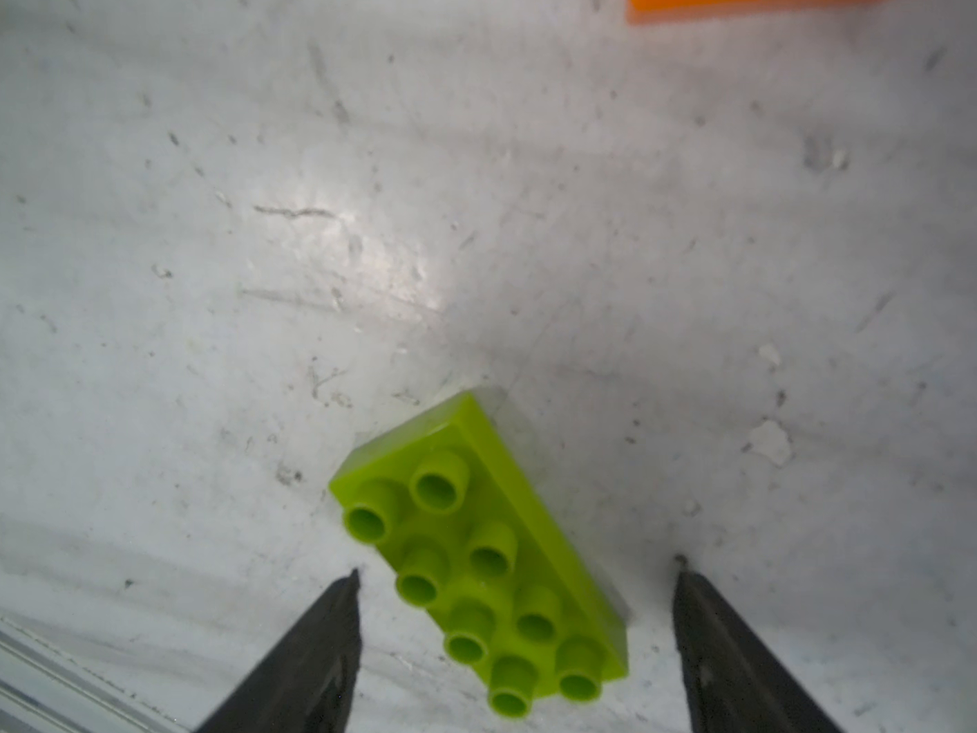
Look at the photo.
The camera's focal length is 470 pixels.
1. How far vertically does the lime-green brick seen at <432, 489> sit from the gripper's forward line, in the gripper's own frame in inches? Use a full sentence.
In the gripper's frame, the lime-green brick seen at <432, 489> sits relative to its pointing line, up or down, at 1.2 inches up.
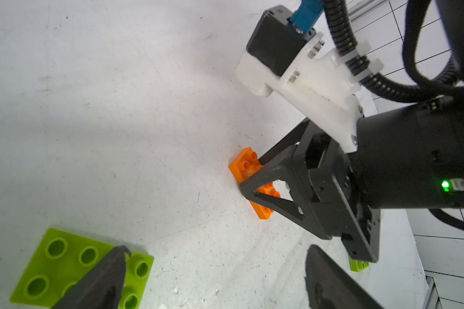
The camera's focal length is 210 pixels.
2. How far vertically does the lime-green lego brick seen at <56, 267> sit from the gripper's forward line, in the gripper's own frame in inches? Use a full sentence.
In the gripper's frame, the lime-green lego brick seen at <56, 267> sits relative to its pointing line, up or down, at 0.7 inches down.
